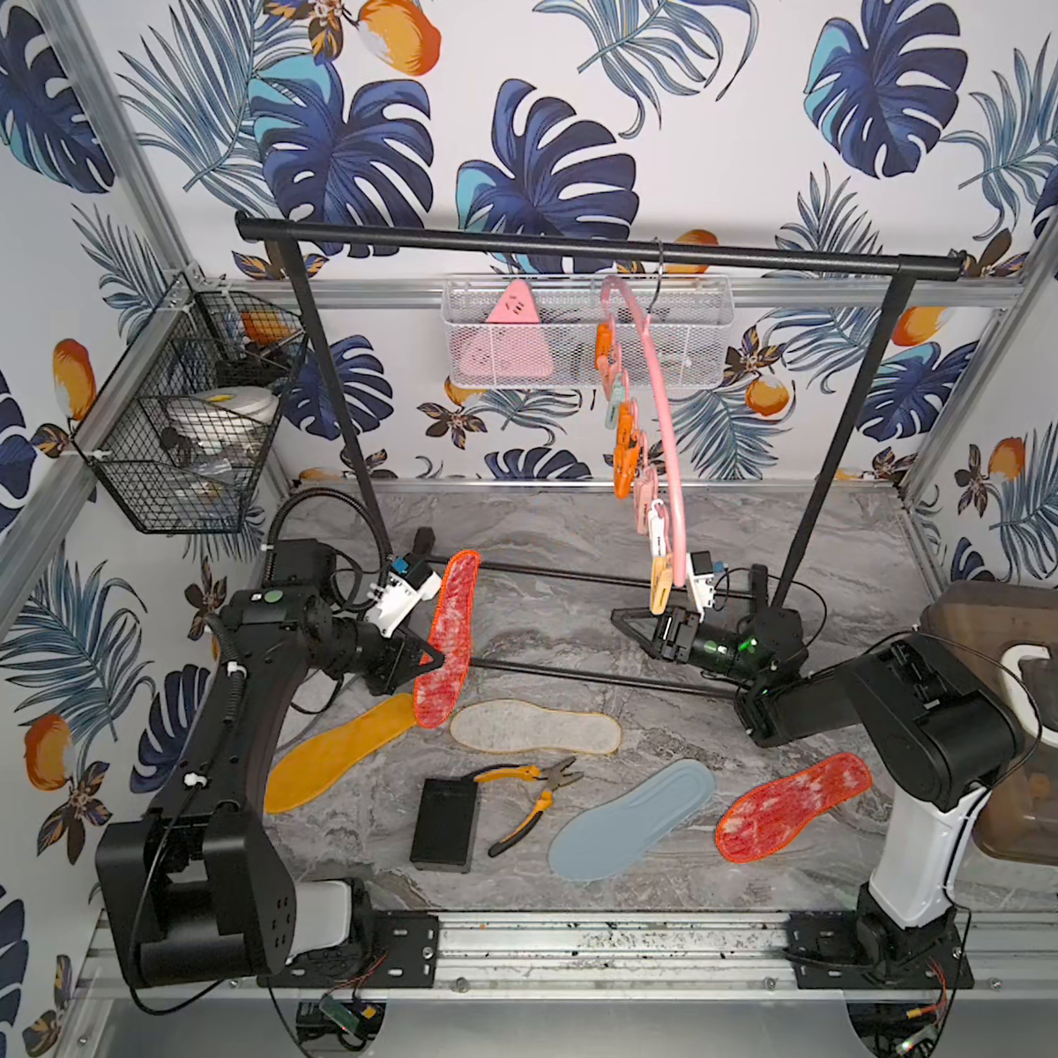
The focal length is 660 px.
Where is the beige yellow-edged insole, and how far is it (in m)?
(492, 726), 0.930 m
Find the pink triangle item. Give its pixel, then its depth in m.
(505, 346), 0.897 m
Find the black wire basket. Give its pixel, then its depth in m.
(175, 431), 0.857 m
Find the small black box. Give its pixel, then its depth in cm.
(442, 839), 80.8 cm
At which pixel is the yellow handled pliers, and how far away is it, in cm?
(557, 774), 88.4 cm
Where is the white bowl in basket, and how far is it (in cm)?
(228, 420), 81.3 cm
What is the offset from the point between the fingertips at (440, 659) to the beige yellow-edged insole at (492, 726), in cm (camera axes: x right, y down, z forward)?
5.0, 11.4, 12.6
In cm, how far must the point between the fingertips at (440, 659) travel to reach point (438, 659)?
0.9
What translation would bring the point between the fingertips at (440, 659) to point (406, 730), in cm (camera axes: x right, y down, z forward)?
-7.3, 12.0, 12.9
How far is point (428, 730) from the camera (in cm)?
93.1
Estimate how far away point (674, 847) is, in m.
0.840
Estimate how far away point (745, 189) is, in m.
0.862
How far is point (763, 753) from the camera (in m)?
0.917
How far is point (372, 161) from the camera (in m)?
0.829
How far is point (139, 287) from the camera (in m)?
0.862
